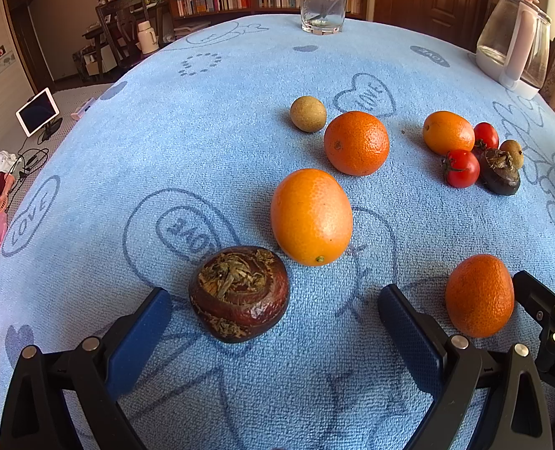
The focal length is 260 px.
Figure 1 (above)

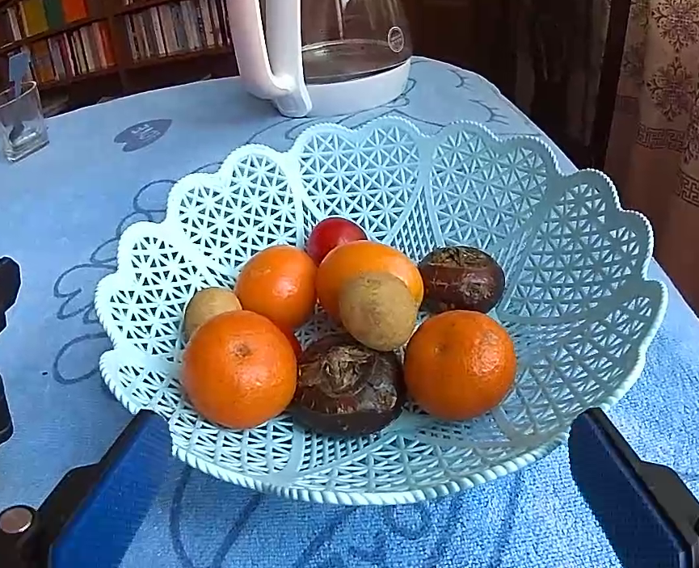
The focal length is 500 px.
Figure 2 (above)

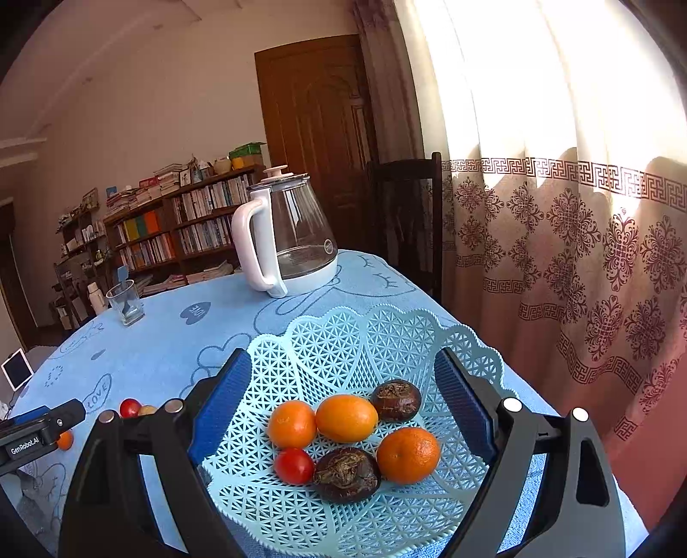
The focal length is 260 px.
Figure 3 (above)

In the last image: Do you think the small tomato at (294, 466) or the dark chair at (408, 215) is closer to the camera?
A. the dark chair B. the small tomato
B. the small tomato
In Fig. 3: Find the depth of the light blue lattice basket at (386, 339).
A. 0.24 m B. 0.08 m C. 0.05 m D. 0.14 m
A. 0.24 m
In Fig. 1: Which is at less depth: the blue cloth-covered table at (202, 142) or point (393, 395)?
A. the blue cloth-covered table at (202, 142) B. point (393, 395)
B. point (393, 395)
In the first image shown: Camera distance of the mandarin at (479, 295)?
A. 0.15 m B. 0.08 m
B. 0.08 m
